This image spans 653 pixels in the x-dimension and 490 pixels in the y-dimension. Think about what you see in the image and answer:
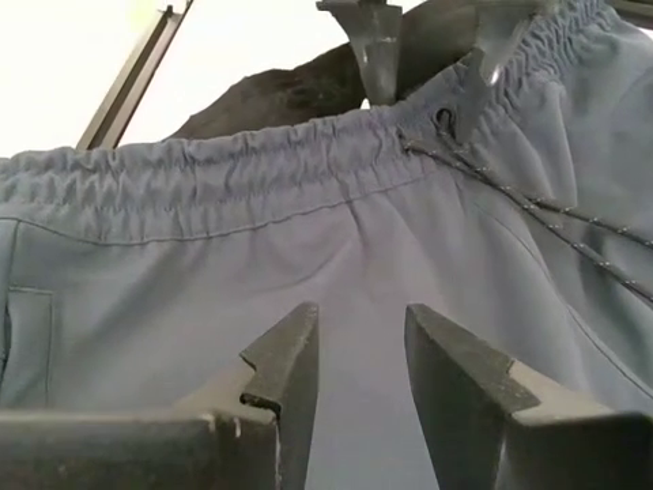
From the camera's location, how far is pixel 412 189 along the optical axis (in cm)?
23.4

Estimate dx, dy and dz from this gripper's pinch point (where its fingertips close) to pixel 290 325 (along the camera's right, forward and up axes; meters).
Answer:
(-0.015, -0.021, 0.003)

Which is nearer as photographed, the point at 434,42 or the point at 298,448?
the point at 298,448

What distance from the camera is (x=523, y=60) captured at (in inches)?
10.25

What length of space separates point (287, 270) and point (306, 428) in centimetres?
12.6

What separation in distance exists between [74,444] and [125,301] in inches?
6.45

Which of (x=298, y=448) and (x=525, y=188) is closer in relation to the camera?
(x=298, y=448)

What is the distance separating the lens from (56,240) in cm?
17.9

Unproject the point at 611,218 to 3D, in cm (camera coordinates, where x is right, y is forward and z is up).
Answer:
(15.8, 24.6, 1.5)

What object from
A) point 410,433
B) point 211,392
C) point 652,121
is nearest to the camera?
point 211,392

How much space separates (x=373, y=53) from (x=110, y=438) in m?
0.239

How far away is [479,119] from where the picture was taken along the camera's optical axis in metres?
0.250

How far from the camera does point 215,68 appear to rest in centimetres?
30.8

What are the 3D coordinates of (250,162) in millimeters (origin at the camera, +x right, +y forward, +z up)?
(-36, 210, 39)

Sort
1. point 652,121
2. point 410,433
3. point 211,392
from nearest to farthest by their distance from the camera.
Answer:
point 211,392 → point 410,433 → point 652,121

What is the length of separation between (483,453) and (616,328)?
0.660 ft

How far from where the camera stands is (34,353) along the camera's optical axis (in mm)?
169

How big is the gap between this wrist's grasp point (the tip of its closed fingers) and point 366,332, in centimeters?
9.7

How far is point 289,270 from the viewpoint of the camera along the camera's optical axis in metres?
0.207

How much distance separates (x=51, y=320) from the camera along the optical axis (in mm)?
174

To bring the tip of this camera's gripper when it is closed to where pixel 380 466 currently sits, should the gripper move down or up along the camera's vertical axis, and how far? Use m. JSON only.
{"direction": "down", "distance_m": 0.074}

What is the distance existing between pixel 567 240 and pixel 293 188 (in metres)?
0.149

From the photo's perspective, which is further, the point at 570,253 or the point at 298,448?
the point at 570,253

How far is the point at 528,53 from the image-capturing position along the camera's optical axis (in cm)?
26.1

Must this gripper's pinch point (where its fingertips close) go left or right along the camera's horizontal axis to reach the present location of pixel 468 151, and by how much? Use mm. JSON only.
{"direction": "right", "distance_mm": 71}

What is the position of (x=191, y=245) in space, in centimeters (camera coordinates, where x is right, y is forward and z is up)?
(-6.1, 19.8, 0.0)

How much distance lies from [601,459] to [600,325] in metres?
0.214
